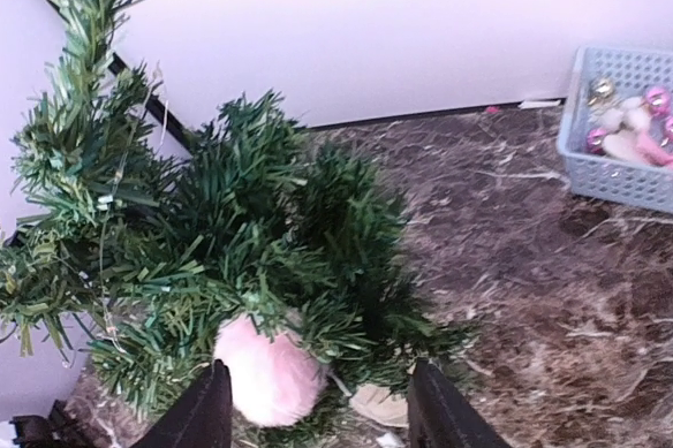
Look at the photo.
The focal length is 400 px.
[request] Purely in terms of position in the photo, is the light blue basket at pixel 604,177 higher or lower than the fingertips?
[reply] higher
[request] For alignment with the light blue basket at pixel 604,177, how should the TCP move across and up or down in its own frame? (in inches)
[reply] 12.4 inches right, 2.4 inches down
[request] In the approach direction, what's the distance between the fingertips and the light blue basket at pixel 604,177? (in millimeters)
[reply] 268 millimeters
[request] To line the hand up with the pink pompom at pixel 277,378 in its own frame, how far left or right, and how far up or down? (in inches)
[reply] 0.7 inches left, 1.9 inches down
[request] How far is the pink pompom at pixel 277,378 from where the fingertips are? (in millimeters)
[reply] 64 millimeters
